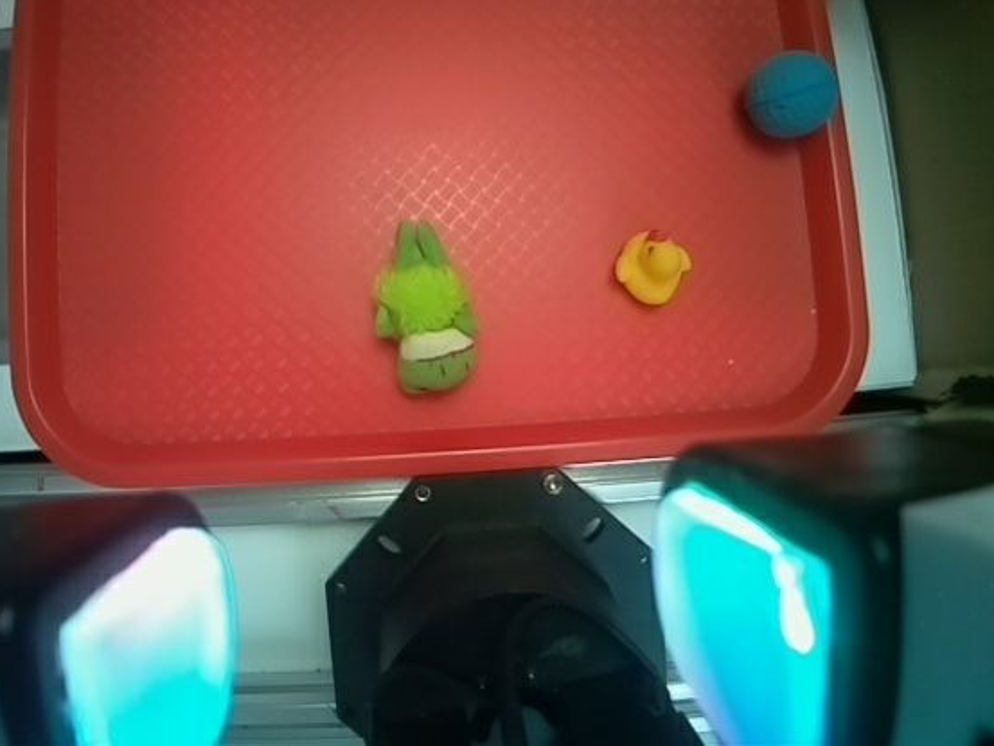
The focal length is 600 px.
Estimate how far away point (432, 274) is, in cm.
26.8
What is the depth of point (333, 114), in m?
0.29
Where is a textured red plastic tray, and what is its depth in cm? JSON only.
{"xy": [263, 99], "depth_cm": 28.7}
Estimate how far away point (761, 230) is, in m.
0.29
